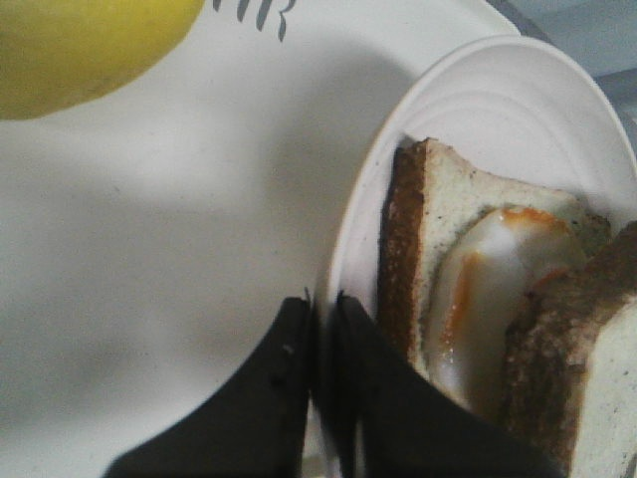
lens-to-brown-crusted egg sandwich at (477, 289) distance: 163 millimetres
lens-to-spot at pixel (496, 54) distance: 167 millimetres
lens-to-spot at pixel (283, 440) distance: 64 millimetres
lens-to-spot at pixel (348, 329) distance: 100 millimetres
